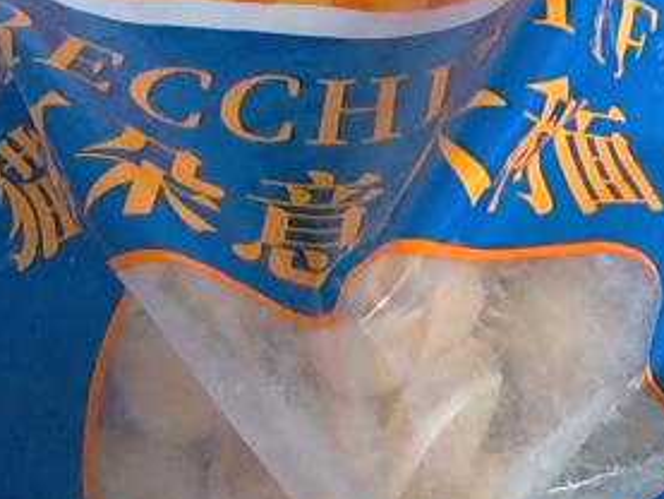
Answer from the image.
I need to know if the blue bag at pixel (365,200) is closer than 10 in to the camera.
yes
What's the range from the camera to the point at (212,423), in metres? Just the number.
0.100
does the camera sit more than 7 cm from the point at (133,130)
yes
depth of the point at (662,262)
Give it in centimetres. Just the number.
10.7
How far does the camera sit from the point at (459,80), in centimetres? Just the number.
10.9
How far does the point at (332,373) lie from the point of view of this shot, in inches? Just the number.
3.4
